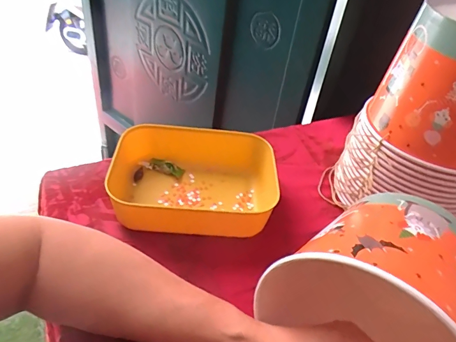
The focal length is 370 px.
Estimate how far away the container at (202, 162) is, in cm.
45.0
